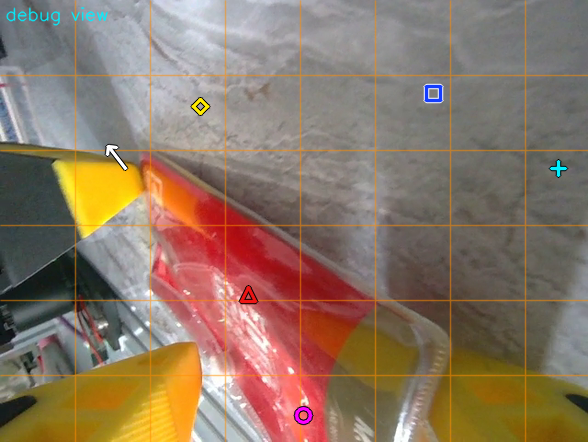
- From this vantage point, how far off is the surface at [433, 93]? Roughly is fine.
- 7 centimetres.
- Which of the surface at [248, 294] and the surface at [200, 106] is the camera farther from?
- The surface at [200, 106].
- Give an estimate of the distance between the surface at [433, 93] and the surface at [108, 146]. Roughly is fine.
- 20 centimetres.
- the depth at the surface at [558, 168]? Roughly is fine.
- 6 centimetres.
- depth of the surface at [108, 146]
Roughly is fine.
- 21 centimetres.
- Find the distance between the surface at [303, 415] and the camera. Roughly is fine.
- 10 centimetres.
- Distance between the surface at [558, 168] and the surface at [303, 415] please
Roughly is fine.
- 8 centimetres.
